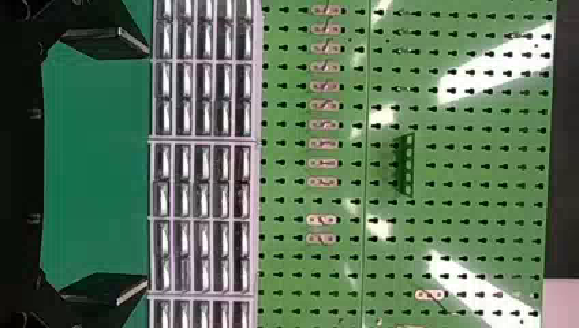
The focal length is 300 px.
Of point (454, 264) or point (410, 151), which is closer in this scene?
point (410, 151)

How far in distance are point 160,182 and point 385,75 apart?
2.009 ft

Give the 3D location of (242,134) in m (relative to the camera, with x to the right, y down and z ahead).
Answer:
(-0.103, -0.068, 0.625)

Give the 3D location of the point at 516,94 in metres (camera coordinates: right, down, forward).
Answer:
(0.605, -0.192, 0.781)

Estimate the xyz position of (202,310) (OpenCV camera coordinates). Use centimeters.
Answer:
(-19.0, 31.0, 63.1)

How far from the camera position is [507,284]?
787 millimetres

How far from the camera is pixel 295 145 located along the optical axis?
77.6 centimetres

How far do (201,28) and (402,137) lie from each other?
54.6cm

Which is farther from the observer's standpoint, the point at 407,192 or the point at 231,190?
the point at 407,192

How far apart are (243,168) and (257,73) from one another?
0.231 metres

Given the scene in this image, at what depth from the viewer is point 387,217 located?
30.80 inches

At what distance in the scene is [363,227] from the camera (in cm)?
78.2

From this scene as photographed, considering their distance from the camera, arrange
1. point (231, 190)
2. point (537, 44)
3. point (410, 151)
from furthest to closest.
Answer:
point (537, 44), point (410, 151), point (231, 190)

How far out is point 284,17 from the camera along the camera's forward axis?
2.530ft

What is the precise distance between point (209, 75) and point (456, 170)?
2.181ft

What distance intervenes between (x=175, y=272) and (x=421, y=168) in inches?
25.56

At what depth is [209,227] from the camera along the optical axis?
2.036 feet

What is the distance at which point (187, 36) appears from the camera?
617 millimetres

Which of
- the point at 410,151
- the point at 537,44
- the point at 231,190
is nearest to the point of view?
the point at 231,190

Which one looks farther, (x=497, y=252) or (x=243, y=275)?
(x=497, y=252)

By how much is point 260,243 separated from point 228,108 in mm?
367

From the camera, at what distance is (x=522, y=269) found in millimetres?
785

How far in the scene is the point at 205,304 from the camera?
630mm
